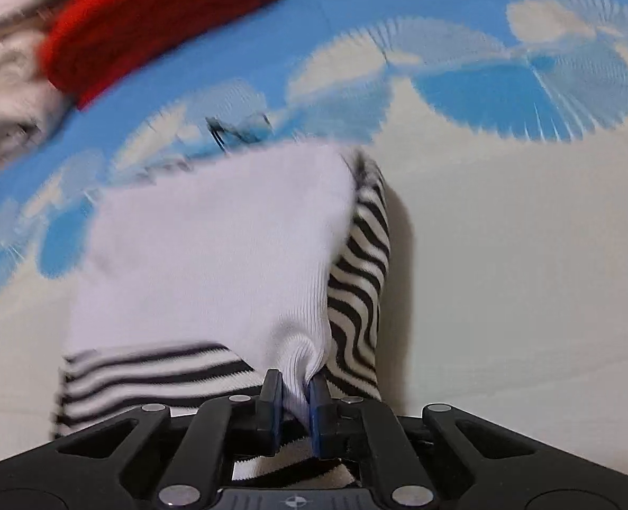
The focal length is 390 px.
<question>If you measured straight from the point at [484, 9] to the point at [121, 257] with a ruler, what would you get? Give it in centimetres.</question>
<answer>55.4cm</answer>
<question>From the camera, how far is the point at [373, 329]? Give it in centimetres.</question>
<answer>23.0cm</answer>
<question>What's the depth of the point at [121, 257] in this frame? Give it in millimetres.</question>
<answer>286mm</answer>
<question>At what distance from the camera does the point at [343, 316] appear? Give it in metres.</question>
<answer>0.218m</answer>
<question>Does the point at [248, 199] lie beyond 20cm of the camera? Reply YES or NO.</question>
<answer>YES</answer>
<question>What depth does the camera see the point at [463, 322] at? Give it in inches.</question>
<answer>9.4in</answer>
